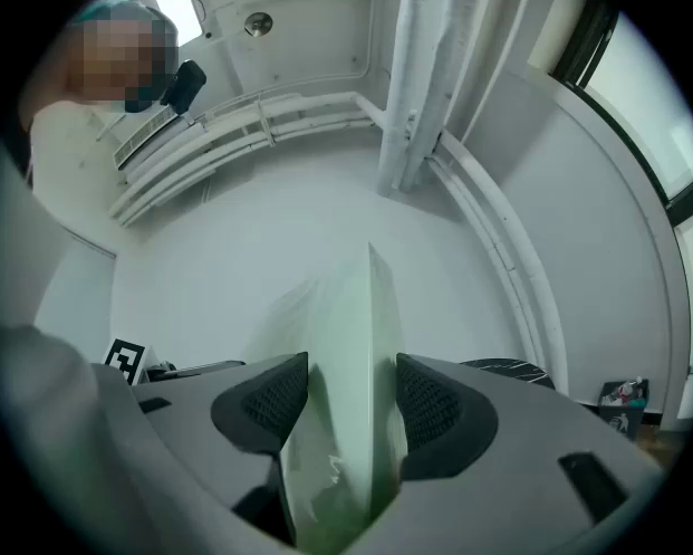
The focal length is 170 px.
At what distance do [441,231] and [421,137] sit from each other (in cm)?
64.3

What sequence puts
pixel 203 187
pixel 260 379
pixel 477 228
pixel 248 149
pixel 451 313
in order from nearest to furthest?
1. pixel 260 379
2. pixel 477 228
3. pixel 451 313
4. pixel 248 149
5. pixel 203 187

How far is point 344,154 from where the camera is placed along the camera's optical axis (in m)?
1.310

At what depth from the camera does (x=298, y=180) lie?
4.042ft

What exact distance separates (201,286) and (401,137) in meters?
1.614

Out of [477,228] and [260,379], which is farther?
[477,228]

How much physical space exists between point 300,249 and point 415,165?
0.951 m

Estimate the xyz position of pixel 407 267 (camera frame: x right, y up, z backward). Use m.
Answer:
(0.392, 0.064, -1.036)

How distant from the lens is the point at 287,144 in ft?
4.542

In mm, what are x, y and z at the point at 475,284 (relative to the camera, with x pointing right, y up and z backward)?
(890, -49, -986)

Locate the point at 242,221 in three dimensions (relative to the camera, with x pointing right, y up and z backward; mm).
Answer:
(-797, 424, -1144)

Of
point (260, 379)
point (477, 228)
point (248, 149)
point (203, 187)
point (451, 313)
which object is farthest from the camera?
point (203, 187)

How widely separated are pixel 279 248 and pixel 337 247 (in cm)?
38.9

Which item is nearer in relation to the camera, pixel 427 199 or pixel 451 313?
pixel 451 313

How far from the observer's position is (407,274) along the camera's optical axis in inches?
40.32

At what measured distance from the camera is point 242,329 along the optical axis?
940 mm

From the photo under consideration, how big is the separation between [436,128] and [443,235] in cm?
69.4

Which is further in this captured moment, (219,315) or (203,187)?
(203,187)

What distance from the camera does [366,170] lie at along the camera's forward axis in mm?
1253

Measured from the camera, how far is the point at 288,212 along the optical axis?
1149mm

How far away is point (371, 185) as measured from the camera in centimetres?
120.6

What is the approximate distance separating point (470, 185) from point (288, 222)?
1194 mm

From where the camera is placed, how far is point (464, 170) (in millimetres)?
771
